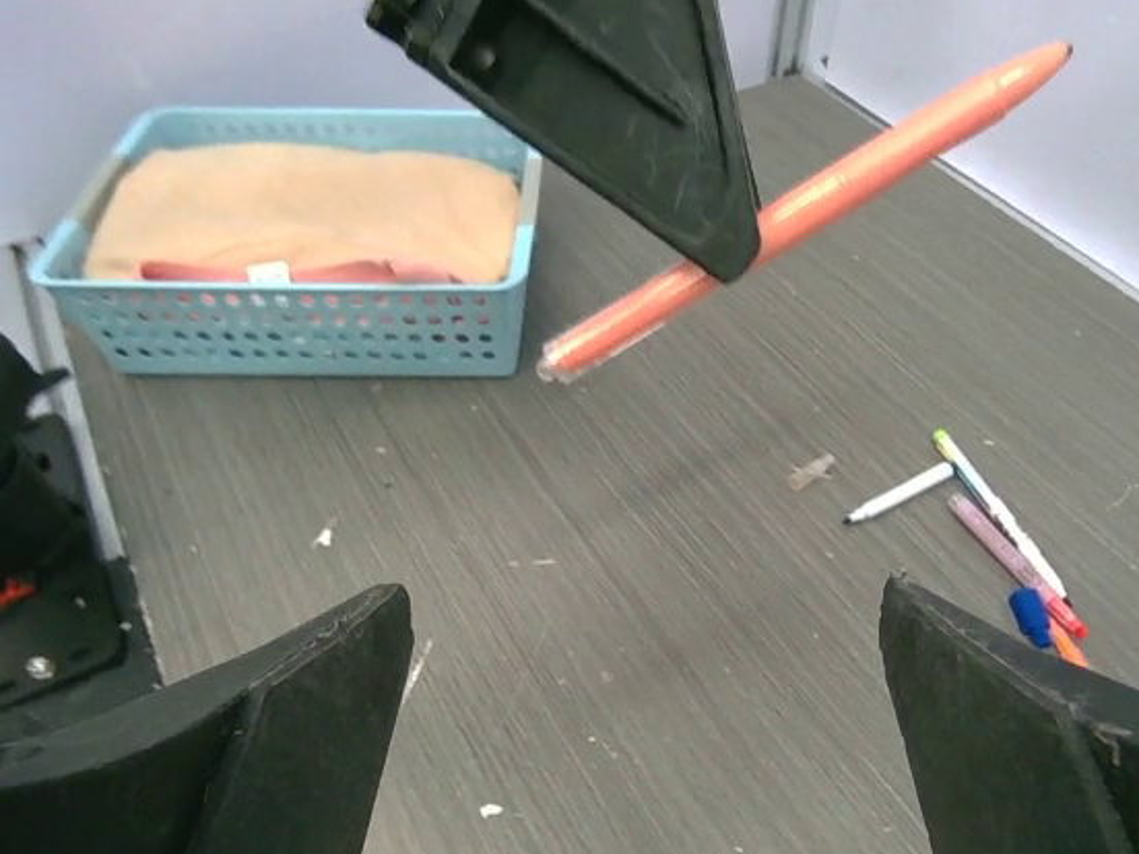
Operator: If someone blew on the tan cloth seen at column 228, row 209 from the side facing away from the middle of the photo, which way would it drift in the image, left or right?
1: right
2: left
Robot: 1
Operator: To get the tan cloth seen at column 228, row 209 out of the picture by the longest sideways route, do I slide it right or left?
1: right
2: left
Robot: 1
